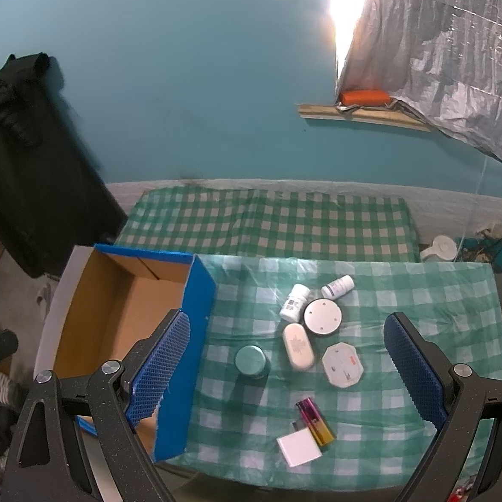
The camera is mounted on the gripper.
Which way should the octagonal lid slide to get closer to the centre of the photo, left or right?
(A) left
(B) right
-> (A)
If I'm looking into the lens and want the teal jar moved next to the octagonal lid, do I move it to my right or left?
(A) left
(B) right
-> (A)
